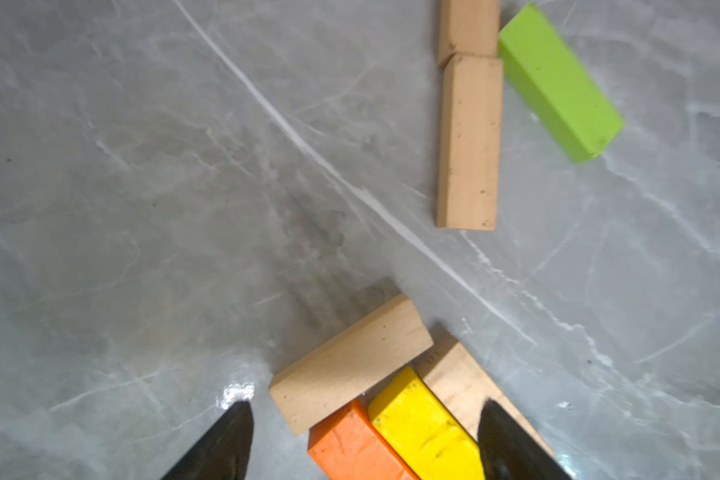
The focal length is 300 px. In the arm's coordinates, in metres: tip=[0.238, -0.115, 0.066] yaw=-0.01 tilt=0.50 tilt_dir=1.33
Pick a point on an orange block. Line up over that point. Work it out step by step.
Orange block: pixel (369, 469)
Spot straight below the gripper: (351, 367)
Gap right in the picture ≈ 0.007 m
Gap up in the picture ≈ -0.046 m
Picture right, in the arm's axes = (cos(yaw), sin(yaw)) = (cos(-0.01), sin(-0.01)) = (1.000, -0.010)
Picture up, in the arm's axes = (-sin(yaw), cos(yaw)) = (0.010, 1.000)
Move = gap right * picture right + gap up * picture up = 0.007 * (1.000, -0.010) + (-0.046) * (0.010, 1.000) = (0.007, -0.046) m
Goal = tip + move = (0.238, -0.115) + (0.007, -0.046) = (0.245, -0.161) m
Length of the move = sqrt(0.007^2 + (-0.046)^2) = 0.047 m
Lined up to begin with (within 0.02 m)? 0.047 >= 0.02, so no
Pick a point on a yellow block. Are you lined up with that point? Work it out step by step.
Yellow block: pixel (425, 441)
Spot straight below the gripper: (351, 367)
Gap right in the picture ≈ 0.035 m
Gap up in the picture ≈ -0.035 m
Picture right, in the arm's axes = (cos(yaw), sin(yaw)) = (cos(-0.01), sin(-0.01)) = (1.000, -0.010)
Picture up, in the arm's axes = (-sin(yaw), cos(yaw)) = (0.010, 1.000)
Move = gap right * picture right + gap up * picture up = 0.035 * (1.000, -0.010) + (-0.035) * (0.010, 1.000) = (0.035, -0.035) m
Goal = tip + move = (0.238, -0.115) + (0.035, -0.035) = (0.273, -0.150) m
Length of the move = sqrt(0.035^2 + (-0.035)^2) = 0.049 m
Lined up (within 0.02 m)? 0.049 >= 0.02, so no
